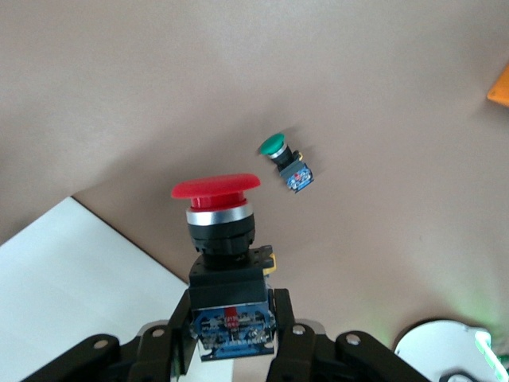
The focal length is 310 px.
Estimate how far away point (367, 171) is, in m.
0.441
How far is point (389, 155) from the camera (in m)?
0.431
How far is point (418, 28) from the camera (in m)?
0.364
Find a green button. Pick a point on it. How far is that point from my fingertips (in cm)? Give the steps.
Where the fingertips would meet: at (235, 304), depth ≈ 16.4 cm
Green button: at (274, 142), depth ≈ 39.8 cm
Forward = object depth - fingertip depth = 39.8 - 16.4 = 23.4 cm
Right of the fingertips ≈ 3.5 cm
Down from the fingertips ≈ -12.4 cm
Distance = sqrt(forward^2 + right^2 + down^2) = sqrt(23.4^2 + 3.5^2 + (-12.4)^2) = 26.7 cm
